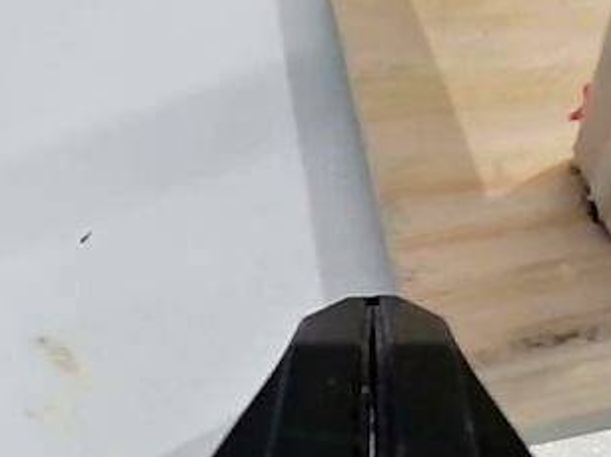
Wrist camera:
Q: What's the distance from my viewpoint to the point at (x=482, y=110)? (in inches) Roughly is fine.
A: 5 inches
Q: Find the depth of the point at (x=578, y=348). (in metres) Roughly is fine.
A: 0.10 metres
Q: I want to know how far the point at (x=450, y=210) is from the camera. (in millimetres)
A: 119 millimetres
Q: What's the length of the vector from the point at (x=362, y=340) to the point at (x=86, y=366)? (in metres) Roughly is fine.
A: 0.09 metres
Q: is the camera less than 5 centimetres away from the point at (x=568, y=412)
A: no
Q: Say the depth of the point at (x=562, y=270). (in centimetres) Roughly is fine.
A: 11 centimetres
